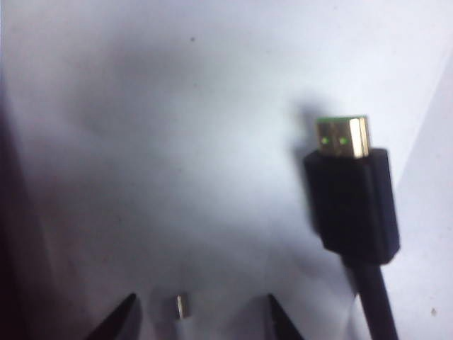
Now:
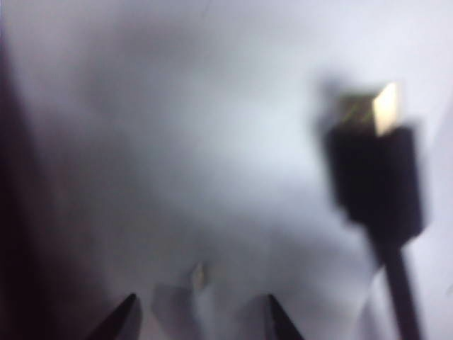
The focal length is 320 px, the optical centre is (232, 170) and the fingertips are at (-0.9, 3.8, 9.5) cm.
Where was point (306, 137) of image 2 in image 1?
[287, 160]
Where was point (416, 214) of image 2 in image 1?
[386, 241]
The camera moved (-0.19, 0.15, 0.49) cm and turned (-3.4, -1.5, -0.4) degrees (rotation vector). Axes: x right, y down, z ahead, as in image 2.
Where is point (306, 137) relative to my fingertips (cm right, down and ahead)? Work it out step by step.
In image 1: (287, 160)
Lens distortion: small
With the camera's turn undone = (287, 160) rotated by (3.4, 1.5, 0.4) degrees = (296, 141)
Parallax in x = 296 - 306 = -10 px
Pixels from centre = 296 - 232 = 64 px
Depth = (focal length * move right - pixels from centre * move ahead) / parallax = (320 * (-0.19) - 64 * 0.49) / (-10) = (-60.8 - 31.36) / (-10) = -92.16 / (-10) = 9.2 cm
Right of the camera = (x - centre x) * depth / focal length = (306 - 232) * 9.2 / 320 = 2.1 cm
Down from the camera = (y - centre y) * depth / focal length = (137 - 170) * 9.2 / 320 = -0.9 cm
From the fingertips = (right, down, depth) - fingertips = (2.1, -0.9, 9.2) - (-0.9, 3.8, 9.5) = (3.0, -4.7, -0.3) cm
Between the fingers? no
